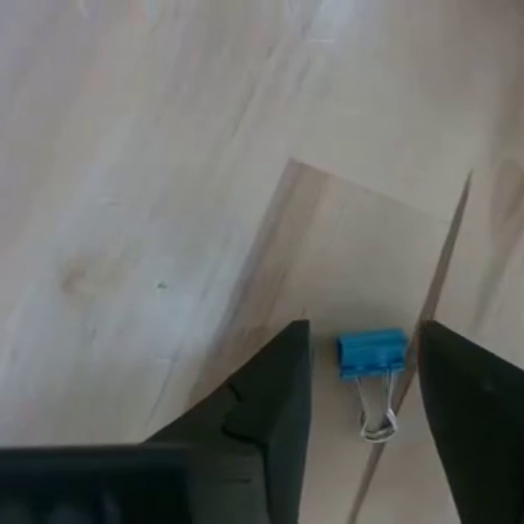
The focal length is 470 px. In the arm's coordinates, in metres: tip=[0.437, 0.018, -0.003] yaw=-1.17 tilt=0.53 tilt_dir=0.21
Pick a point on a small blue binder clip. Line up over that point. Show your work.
Small blue binder clip: at (371, 354)
Going straight down, the gripper lands at: (374, 339)
Gap right in the picture ≈ -0.001 m
Gap up in the picture ≈ -0.003 m
Picture right, in the arm's axes = (cos(yaw), sin(yaw)) = (cos(-1.17), sin(-1.17)) = (0.390, -0.921)
Picture up, in the arm's axes = (-sin(yaw), cos(yaw)) = (0.921, 0.390)
Move = gap right × picture right + gap up × picture up = -0.001 × (0.390, -0.921) + (-0.003) × (0.921, 0.390) = (-0.003, 0.000) m
Goal = tip + move = (0.437, 0.018) + (-0.003, 0.000) = (0.434, 0.018) m
Distance to move = √((-0.003)² + 0.000²) = 0.003 m
Already lined up (within 0.02 m)? 0.003 < 0.02, so yes
